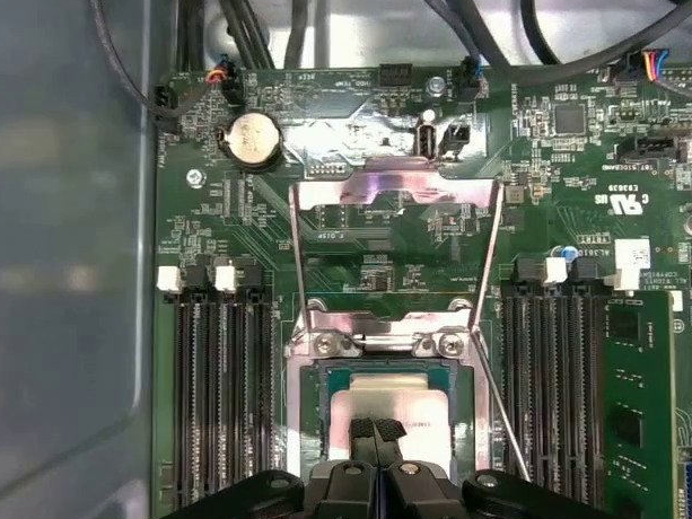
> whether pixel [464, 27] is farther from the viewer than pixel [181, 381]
No.
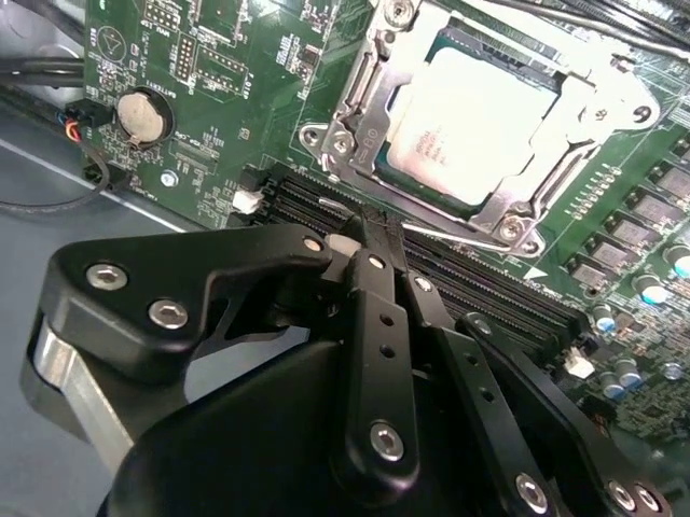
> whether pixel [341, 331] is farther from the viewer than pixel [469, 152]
No.
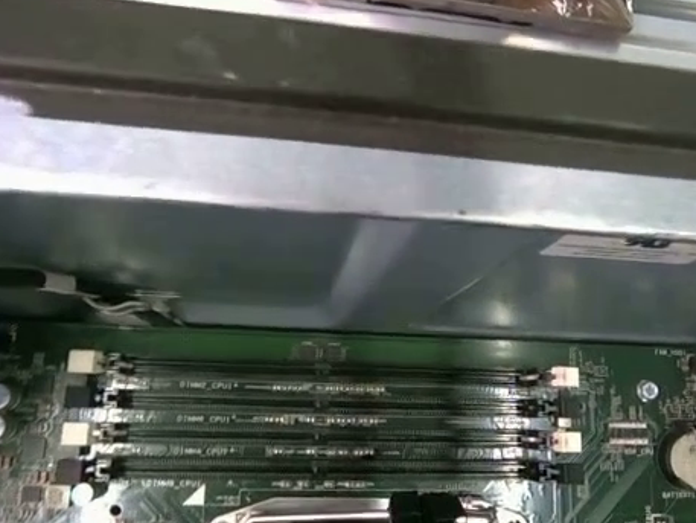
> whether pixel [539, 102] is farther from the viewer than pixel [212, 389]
No.
